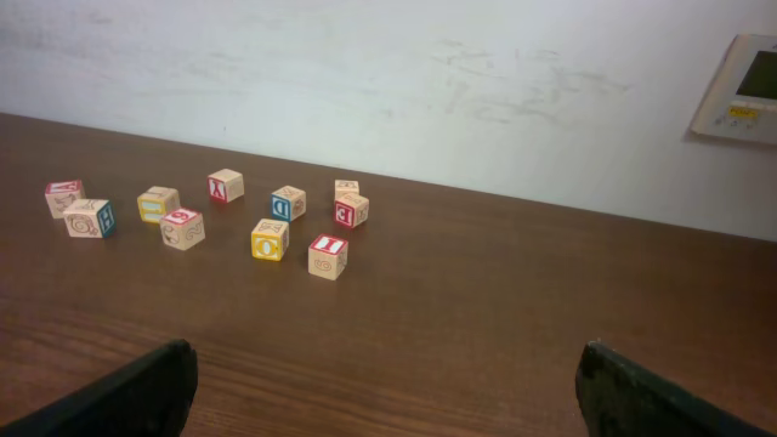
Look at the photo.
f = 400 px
Operator: If the right side of the image is trimmed away right up to the gripper, is the blue-marked cube at column 288, row 202 removed?
Robot: no
Operator: If only the right half of the picture were blacked out, would the yellow-marked block at column 270, row 238 be mostly blacked out too?
Robot: no
